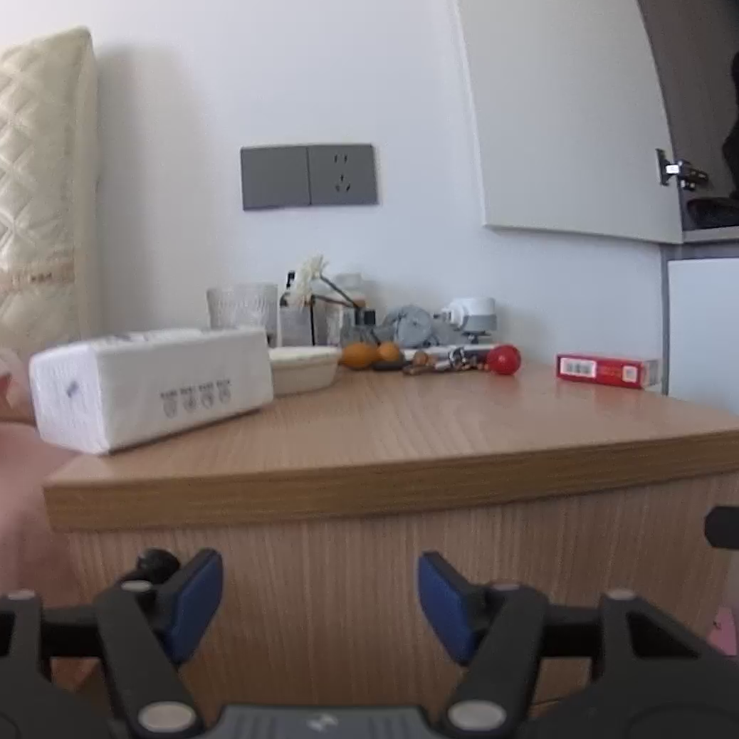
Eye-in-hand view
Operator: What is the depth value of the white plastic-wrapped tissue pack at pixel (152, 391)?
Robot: Looks like 27.3 centimetres.
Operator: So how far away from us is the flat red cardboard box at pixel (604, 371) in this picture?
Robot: Estimated at 38.8 centimetres.
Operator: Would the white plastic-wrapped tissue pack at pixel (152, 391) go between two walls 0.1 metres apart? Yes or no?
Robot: Yes.
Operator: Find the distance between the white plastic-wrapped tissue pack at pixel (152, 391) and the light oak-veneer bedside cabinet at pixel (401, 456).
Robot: Roughly 13.7 centimetres in a straight line.
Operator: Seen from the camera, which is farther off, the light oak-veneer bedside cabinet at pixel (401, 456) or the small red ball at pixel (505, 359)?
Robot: The small red ball is the farther one.
